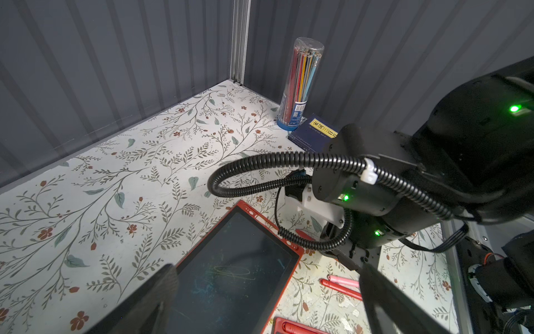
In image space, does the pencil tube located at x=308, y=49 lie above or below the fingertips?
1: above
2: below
1
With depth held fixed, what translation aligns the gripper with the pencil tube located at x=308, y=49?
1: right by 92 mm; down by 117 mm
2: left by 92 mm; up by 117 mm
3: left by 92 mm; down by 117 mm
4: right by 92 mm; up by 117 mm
4
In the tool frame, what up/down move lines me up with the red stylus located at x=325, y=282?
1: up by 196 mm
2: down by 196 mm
2
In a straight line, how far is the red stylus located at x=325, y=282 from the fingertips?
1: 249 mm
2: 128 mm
1
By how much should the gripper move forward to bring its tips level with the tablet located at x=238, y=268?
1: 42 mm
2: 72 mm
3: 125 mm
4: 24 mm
3
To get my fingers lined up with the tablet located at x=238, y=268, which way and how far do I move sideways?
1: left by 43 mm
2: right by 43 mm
1
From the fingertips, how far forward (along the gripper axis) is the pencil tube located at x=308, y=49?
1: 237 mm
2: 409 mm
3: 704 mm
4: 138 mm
2
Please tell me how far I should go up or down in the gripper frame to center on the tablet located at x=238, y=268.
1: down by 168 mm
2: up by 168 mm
1
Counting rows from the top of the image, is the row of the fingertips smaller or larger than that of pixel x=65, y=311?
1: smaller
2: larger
1
